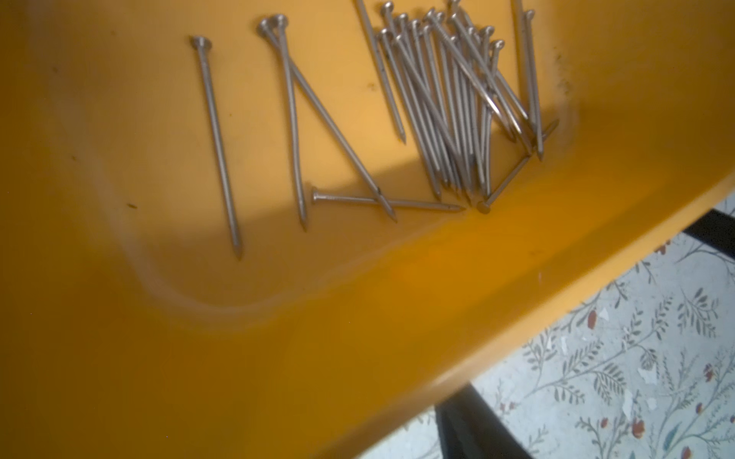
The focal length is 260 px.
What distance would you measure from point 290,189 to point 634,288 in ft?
0.721

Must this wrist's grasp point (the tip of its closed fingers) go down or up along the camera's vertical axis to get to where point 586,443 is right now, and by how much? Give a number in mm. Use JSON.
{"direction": "down", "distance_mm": 69}

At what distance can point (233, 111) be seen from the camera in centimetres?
9.6

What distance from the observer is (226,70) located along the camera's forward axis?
0.312 ft

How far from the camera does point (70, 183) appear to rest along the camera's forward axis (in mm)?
81

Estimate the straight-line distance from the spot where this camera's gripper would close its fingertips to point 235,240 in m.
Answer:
0.068

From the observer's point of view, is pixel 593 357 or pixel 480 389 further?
pixel 593 357

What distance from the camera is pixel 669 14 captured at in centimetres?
10.5

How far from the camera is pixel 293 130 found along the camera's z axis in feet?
0.331

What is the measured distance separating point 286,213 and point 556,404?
0.580 feet

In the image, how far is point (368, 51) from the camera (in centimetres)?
11.0

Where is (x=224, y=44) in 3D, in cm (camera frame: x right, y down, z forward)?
(-5.3, -6.4, 9.5)

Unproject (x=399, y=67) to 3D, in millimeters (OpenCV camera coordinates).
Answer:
(15, -67, 114)

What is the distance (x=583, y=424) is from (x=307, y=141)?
213mm

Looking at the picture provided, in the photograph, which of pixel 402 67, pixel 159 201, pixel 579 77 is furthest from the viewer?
pixel 579 77

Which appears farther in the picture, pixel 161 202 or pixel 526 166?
pixel 526 166

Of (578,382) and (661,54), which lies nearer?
(661,54)

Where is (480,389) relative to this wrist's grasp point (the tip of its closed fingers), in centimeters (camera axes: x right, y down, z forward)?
(5.8, 2.6, 3.6)

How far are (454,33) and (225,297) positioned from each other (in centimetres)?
14.6

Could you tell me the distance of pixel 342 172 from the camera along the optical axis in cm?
10.8

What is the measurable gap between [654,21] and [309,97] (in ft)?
0.489

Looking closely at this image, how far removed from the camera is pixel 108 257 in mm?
84

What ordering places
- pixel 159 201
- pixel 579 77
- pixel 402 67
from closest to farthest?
pixel 159 201 → pixel 402 67 → pixel 579 77

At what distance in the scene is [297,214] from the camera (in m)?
0.103

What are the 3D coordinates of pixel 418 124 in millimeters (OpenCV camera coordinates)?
(23, -44, 117)

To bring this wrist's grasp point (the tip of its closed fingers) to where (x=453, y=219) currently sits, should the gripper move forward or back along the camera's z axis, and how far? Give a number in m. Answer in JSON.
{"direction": "forward", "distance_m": 0.026}

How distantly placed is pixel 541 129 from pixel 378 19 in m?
0.096
